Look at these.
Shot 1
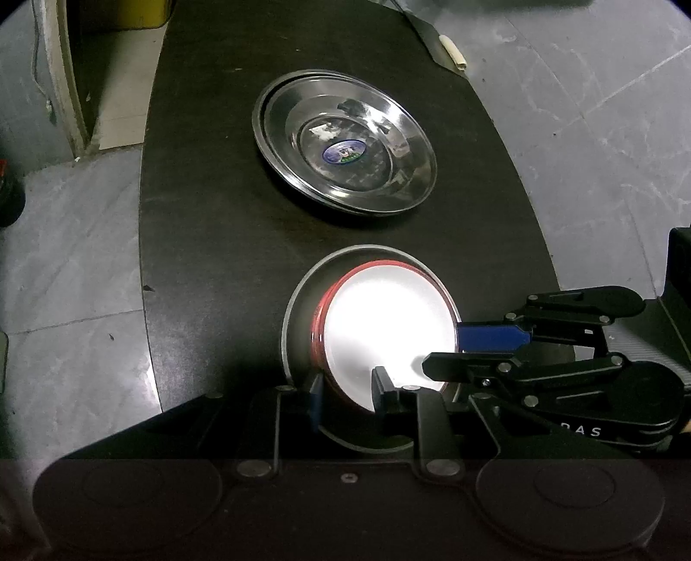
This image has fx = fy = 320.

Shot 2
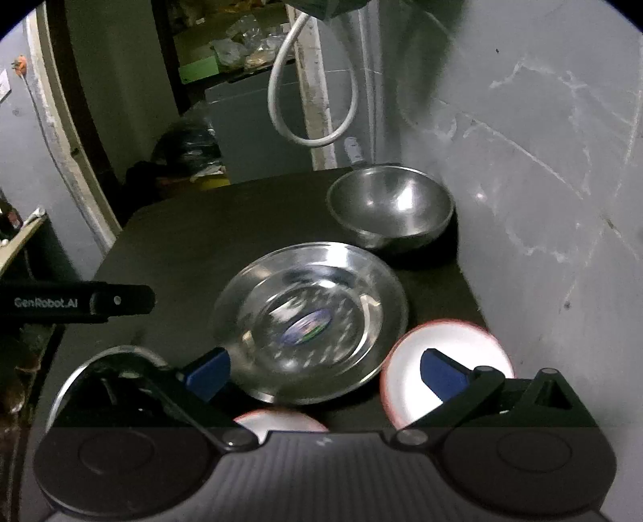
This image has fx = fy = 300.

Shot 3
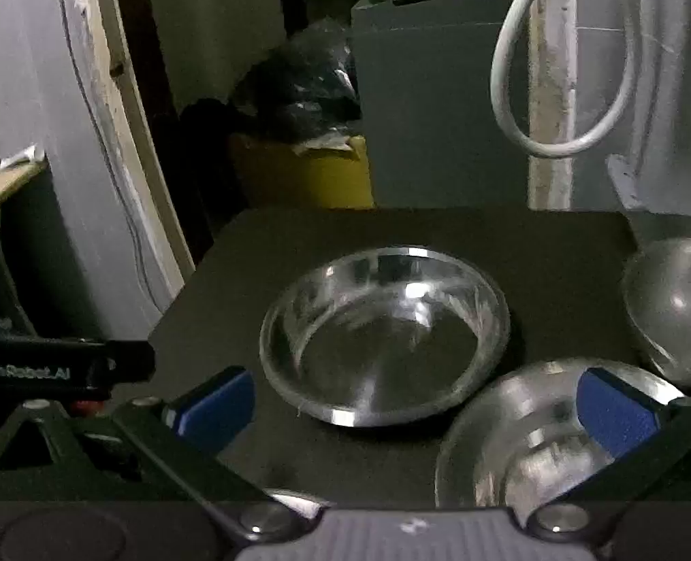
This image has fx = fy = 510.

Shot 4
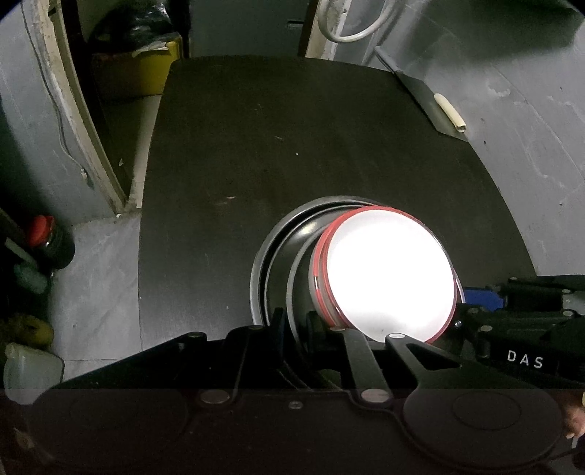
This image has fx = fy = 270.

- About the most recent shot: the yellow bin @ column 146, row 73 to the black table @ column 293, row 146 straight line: 1.437 metres
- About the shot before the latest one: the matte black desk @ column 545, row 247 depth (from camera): 0.405 metres
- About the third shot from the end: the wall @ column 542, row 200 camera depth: 0.130 metres
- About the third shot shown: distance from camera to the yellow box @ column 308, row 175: 1.680 metres
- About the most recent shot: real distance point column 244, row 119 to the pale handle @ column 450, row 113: 0.355 metres
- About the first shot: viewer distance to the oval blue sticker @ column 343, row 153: 0.258 metres
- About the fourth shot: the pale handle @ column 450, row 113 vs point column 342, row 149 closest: Point column 342, row 149
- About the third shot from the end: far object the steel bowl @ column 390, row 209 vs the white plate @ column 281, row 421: The steel bowl
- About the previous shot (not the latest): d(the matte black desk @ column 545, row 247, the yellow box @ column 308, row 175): 1.349 metres
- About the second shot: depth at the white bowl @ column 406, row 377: 0.167 metres
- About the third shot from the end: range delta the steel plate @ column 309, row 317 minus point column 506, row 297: 0.062 metres
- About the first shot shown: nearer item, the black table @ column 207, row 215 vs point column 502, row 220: The black table @ column 207, row 215
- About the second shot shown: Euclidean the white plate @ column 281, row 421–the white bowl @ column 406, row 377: 0.078 metres
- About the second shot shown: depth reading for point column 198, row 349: 0.235 metres
